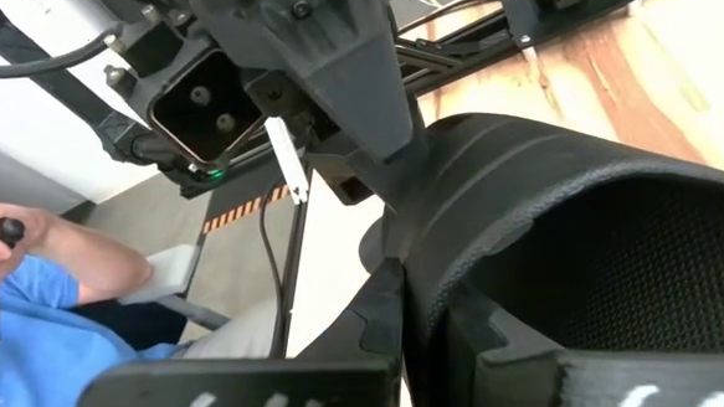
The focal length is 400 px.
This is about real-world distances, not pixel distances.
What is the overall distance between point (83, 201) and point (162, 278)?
10.455 feet

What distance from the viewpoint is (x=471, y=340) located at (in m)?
0.063

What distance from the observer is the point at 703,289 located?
0.115 metres

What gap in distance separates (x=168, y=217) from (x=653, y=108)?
2.731 m

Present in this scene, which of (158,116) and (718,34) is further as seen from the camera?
(718,34)

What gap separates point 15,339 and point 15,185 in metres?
3.011

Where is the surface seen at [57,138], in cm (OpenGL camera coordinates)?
(-211.1, 45.2, -284.1)

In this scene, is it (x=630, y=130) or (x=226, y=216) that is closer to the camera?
(x=630, y=130)

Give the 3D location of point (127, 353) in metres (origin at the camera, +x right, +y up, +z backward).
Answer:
(-0.431, -0.276, -0.747)

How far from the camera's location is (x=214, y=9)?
0.126 m

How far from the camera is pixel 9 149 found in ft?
9.367

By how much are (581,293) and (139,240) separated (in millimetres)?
2954

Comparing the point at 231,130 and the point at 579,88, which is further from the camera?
the point at 579,88

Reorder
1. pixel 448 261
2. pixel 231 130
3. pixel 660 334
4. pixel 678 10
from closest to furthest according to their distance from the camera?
pixel 448 261, pixel 660 334, pixel 231 130, pixel 678 10

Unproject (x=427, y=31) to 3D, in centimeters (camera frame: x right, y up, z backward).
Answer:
(9.7, 25.1, -58.2)

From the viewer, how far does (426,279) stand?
8.6cm

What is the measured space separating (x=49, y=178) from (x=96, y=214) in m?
0.419

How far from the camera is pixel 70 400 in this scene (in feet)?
2.172

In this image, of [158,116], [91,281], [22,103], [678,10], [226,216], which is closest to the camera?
[158,116]

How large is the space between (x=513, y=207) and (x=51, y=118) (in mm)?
3413

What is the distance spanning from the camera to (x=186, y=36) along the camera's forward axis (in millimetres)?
143

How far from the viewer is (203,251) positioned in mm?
2121

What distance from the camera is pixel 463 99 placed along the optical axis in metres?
0.470
